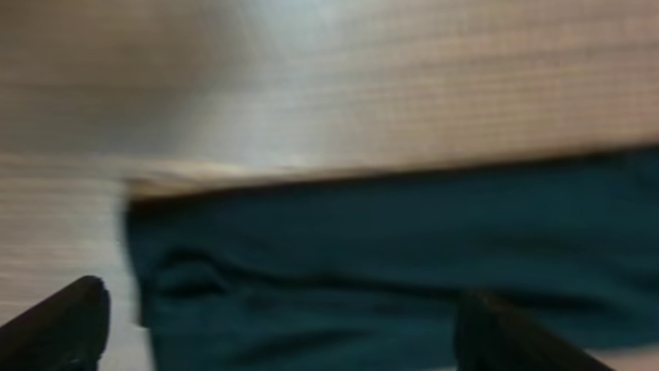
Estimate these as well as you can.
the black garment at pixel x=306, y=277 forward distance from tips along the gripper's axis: 16 cm.
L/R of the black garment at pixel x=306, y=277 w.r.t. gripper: Right.
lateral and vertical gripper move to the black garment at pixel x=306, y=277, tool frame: Right: 1 cm / down: 14 cm.
